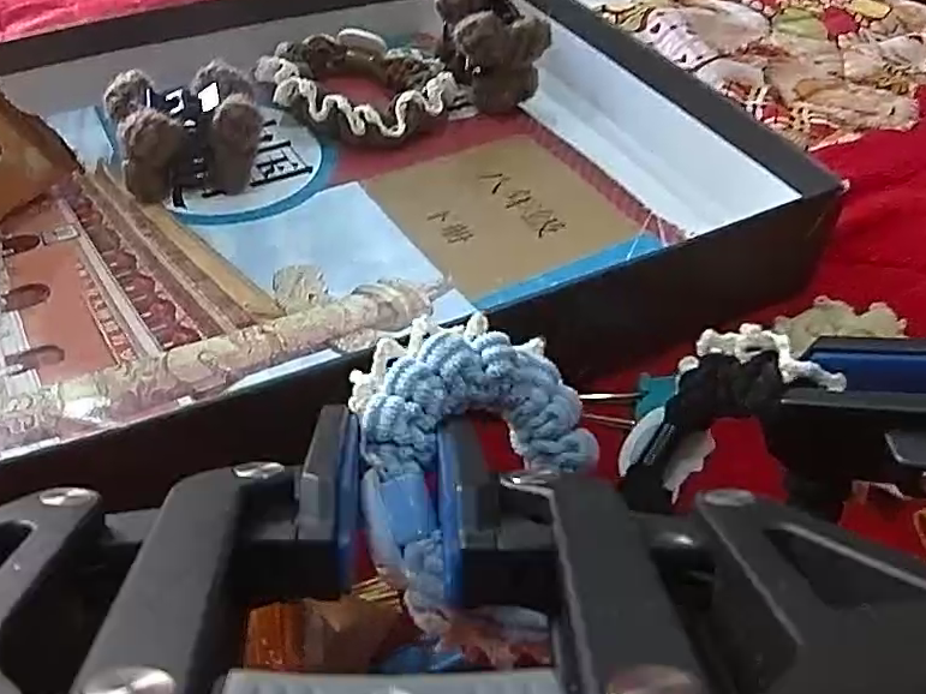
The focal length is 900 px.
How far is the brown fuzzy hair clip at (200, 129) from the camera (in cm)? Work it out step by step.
Physical size ≈ 4.9 cm
Edge pixels: (117, 139), (262, 122)
Size in the image = √((262 − 117)² + (139 − 122)²) = 146 px
Depth = focal length × physical size / size in the image = 900 × 4.9 / 146 = 30.2 cm
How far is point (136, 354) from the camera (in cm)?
24.3
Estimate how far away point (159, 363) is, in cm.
24.1
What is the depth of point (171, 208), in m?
0.300
